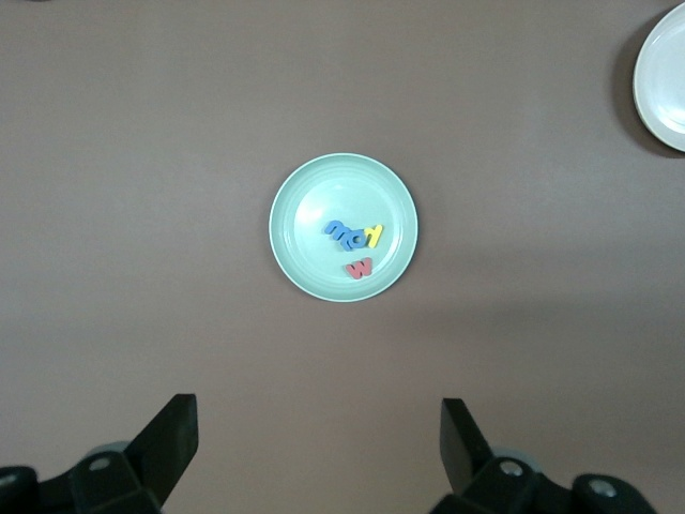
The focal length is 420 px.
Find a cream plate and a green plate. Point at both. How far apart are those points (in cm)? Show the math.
Cream plate: pixel (664, 75), depth ≈ 54.4 cm
Green plate: pixel (311, 197), depth ≈ 57.5 cm
Gap in the image plane ≈ 49.2 cm
Depth gap = 57.5 - 54.4 = 3.1 cm
Total distance = √(gap in the image plane² + depth gap²) = √(49.2² + 3.1²) = 49.3 cm
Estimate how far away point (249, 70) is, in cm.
56.8
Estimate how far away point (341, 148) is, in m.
0.57
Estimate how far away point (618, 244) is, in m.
0.58
